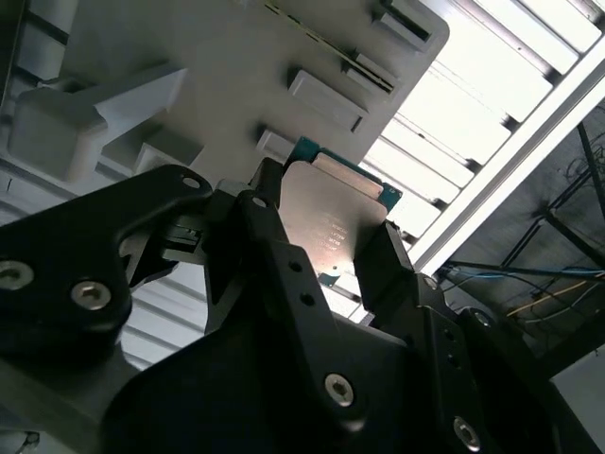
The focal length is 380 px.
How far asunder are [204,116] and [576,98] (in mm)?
270

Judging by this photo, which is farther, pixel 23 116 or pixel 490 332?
pixel 23 116

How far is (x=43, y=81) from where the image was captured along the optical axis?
0.247 meters

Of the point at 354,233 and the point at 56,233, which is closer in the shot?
the point at 56,233

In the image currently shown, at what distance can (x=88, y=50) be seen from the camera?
0.253 m

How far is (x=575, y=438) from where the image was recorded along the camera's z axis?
0.080 meters

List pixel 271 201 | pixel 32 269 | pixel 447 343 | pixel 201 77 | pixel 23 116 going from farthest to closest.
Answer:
1. pixel 201 77
2. pixel 23 116
3. pixel 271 201
4. pixel 447 343
5. pixel 32 269

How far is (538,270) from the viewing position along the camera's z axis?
43.88 inches

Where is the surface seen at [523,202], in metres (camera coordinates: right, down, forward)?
(0.724, -0.072, 1.210)

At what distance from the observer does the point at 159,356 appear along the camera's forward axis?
0.403 m

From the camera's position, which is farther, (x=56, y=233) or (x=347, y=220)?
(x=347, y=220)

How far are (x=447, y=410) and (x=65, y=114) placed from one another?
15.4 cm

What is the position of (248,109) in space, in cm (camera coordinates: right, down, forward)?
(-3.8, -8.3, 26.9)

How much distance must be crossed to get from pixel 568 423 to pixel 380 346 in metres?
0.045

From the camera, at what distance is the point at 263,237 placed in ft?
0.302

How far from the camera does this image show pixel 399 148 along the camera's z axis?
0.290 meters

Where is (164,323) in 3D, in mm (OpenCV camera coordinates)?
(-140, 100, 381)

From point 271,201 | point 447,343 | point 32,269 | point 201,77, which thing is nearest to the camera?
point 32,269

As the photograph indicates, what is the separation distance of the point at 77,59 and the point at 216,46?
97 mm

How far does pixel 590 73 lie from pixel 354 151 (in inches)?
6.79

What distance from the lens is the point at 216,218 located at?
0.340ft

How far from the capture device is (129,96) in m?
0.185

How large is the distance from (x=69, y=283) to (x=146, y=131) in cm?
24.4
